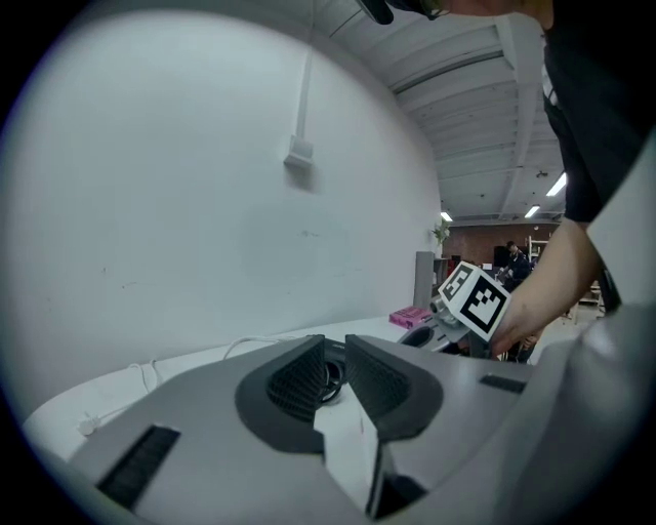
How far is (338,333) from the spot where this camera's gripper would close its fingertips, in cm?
40.5

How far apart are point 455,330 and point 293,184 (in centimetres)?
52.9

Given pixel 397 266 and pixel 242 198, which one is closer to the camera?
pixel 242 198

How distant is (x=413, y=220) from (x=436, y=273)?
48.8cm

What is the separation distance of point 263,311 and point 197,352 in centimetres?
21.7

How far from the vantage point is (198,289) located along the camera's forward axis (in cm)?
30.9

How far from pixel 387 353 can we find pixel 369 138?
98.5cm

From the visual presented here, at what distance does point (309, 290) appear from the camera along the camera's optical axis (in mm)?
515

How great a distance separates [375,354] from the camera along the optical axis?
78 millimetres

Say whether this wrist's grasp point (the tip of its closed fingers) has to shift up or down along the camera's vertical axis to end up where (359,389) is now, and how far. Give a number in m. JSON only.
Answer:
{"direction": "down", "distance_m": 0.030}

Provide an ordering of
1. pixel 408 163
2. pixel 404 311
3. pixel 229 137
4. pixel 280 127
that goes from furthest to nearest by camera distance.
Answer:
pixel 408 163 → pixel 404 311 → pixel 280 127 → pixel 229 137

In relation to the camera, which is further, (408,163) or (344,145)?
(408,163)

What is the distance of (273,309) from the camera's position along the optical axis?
0.436 metres

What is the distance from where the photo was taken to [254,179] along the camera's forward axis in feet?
1.250

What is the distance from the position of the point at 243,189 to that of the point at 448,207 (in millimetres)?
4754

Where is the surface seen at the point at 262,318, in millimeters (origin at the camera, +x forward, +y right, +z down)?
(416, -197, 166)

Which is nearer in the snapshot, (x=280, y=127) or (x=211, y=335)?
(x=211, y=335)

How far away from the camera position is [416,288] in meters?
1.102

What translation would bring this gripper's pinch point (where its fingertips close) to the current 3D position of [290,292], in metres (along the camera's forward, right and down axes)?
(0.361, -0.132, 0.044)

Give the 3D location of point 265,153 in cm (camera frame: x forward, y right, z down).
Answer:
(39.1, -19.4, -32.8)

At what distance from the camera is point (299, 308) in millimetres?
494

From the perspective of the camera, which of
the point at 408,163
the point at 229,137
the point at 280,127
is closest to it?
the point at 229,137

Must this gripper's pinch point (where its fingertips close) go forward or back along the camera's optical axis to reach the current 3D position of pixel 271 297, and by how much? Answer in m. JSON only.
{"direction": "forward", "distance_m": 0.322}

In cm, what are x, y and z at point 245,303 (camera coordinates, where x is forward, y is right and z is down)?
(38.5, -23.2, 11.4)

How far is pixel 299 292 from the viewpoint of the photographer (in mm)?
492

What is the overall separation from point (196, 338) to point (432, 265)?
1.336m

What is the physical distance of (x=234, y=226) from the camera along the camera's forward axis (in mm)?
360
